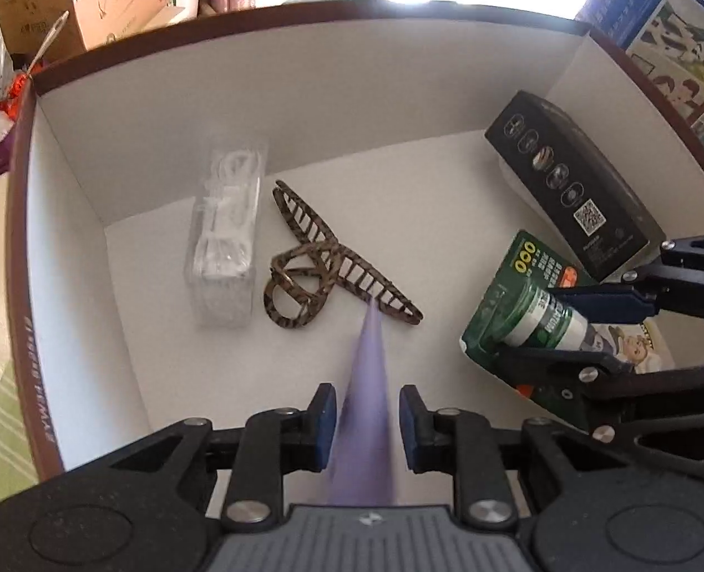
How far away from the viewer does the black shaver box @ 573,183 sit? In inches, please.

8.4 inches

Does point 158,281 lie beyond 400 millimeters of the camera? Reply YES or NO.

NO

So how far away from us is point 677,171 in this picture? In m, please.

0.204 meters

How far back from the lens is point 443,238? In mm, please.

248 millimeters

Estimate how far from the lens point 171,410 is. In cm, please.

18.1 centimeters

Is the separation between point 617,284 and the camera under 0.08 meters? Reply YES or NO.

NO

